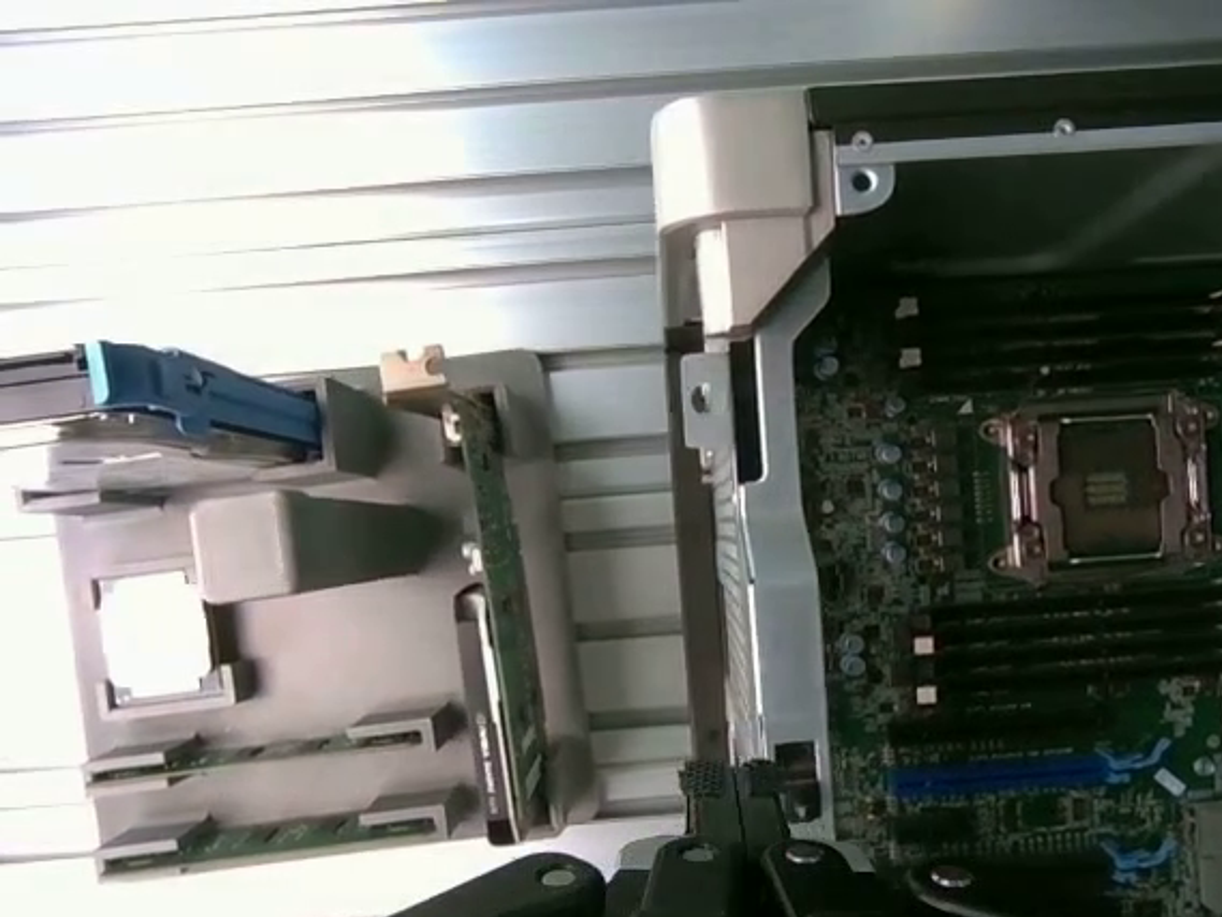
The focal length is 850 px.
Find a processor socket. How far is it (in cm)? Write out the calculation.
Location: (1104, 473)
Opposite edges: (1008, 496), (1207, 479)
Size in pixels = sqrt((1207 - 1008)^2 + (496 - 479)^2) = 200 px
Physical size: about 8.5 cm
Distance from the camera = focal length * physical size / size in pixels = 850 * 8.5 / 200 = 36.1 cm
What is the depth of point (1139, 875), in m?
0.355
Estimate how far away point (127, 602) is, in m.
0.349
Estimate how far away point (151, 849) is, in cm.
34.1
